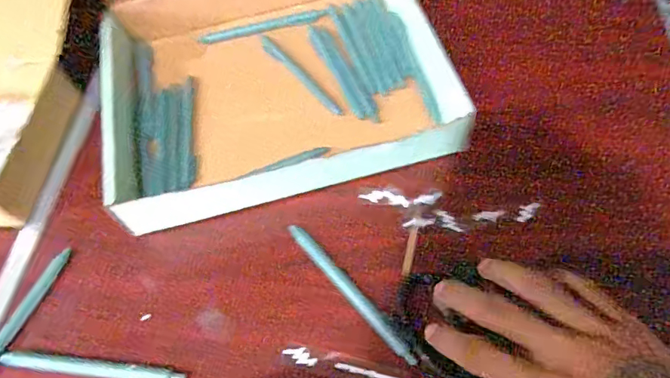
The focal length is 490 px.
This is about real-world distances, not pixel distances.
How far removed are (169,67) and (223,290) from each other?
23.8cm

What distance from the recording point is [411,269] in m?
0.391

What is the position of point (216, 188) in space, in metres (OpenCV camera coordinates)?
(-0.098, -0.001, 0.403)

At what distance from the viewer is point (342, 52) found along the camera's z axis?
1.653 feet

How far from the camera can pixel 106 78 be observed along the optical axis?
1.470ft

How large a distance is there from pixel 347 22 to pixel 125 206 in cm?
29.7

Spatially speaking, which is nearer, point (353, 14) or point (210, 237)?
point (210, 237)

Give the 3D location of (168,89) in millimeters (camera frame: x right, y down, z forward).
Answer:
(-163, -98, 479)

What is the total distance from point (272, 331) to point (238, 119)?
0.209 m

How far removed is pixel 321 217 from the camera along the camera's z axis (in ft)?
1.376

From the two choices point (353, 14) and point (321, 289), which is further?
point (353, 14)

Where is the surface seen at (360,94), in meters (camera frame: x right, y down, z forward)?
(0.024, -0.091, 0.474)

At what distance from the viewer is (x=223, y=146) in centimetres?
45.4

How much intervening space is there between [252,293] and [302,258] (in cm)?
4.8

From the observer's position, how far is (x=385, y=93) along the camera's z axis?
0.470 meters

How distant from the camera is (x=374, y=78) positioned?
0.480 meters

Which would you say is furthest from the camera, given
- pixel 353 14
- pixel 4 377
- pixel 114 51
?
pixel 353 14

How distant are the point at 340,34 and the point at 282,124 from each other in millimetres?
124

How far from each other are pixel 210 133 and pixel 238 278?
0.491ft

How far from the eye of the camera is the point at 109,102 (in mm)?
436

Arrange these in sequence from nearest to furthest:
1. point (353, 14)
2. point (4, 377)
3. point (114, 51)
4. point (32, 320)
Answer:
point (4, 377)
point (32, 320)
point (114, 51)
point (353, 14)

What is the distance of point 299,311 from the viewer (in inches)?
14.80

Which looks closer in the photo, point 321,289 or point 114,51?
point 321,289
